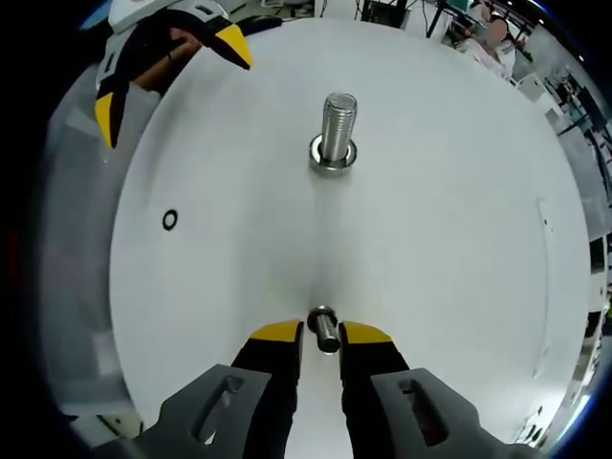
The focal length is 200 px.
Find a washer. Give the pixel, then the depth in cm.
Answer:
(334, 168), 13.9 cm

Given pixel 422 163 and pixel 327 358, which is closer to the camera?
pixel 327 358

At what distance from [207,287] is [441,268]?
183 mm

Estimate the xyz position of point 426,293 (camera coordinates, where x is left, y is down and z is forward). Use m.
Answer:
(-0.087, 0.045, 0.134)

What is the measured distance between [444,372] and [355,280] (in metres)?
0.12

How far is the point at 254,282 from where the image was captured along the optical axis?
0.14 m

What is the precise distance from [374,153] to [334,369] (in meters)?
0.17

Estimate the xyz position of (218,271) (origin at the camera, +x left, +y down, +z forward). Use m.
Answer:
(0.070, 0.028, 0.138)

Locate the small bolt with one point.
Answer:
(323, 330)

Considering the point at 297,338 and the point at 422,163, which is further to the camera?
the point at 422,163

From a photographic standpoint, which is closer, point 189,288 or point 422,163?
point 189,288

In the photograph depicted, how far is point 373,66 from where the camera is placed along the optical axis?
0.20m

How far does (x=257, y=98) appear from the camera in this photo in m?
0.18

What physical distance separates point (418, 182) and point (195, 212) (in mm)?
190

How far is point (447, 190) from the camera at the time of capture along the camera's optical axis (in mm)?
153

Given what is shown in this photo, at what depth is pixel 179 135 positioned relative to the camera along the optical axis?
169 millimetres

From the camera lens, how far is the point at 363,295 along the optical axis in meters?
0.14

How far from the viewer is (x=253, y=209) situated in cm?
14.8

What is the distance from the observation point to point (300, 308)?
0.435 ft
